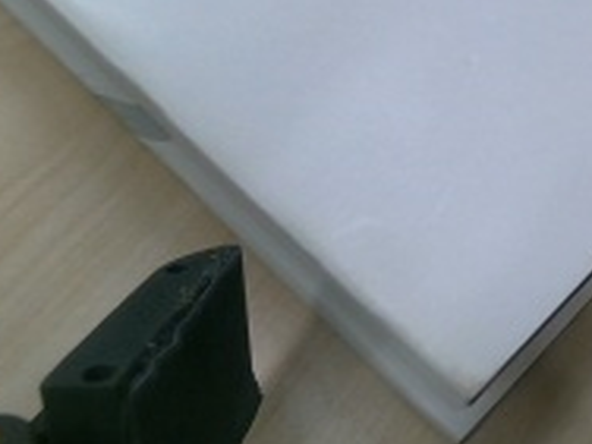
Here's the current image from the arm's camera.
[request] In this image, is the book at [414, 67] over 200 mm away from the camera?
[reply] No
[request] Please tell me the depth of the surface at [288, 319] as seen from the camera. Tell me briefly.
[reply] 129 mm from the camera.
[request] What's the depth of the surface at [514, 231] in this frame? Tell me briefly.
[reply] It's 84 mm away.
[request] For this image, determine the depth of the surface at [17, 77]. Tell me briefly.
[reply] Maybe 163 mm.
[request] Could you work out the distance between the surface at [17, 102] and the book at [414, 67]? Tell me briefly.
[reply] ~98 mm
